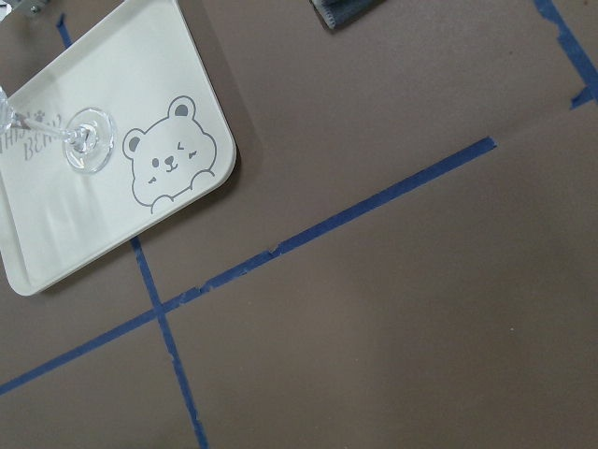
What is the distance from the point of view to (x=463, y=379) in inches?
12.17

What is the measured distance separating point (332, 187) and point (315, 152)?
3.4 cm

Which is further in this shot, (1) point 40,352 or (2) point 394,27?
(1) point 40,352

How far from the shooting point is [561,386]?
0.940 feet

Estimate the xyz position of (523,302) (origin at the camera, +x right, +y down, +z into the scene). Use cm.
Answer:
(15.4, 5.5, 29.8)

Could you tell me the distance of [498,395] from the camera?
30.0cm

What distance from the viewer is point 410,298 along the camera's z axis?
1.071 feet

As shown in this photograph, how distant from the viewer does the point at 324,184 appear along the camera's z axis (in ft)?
1.17

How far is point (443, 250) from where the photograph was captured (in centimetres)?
32.0

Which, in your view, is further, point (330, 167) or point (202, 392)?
point (202, 392)

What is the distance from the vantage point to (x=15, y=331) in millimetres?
484

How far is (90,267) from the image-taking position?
1.469ft

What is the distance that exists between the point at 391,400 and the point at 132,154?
1.085 feet

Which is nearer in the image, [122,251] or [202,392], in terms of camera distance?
[202,392]

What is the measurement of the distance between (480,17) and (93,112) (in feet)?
1.24

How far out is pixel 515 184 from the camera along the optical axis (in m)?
0.30

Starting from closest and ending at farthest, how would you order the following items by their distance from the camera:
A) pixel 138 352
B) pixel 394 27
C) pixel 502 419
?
pixel 502 419 → pixel 394 27 → pixel 138 352

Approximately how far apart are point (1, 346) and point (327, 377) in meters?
0.39

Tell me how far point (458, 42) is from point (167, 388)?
0.39 m

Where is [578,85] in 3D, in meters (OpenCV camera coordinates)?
(0.190, -0.094, 0.293)

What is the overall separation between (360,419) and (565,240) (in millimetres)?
198

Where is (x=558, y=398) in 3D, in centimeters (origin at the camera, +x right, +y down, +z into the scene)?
(17.2, 11.6, 28.6)

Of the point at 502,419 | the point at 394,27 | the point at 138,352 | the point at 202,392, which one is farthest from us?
the point at 138,352
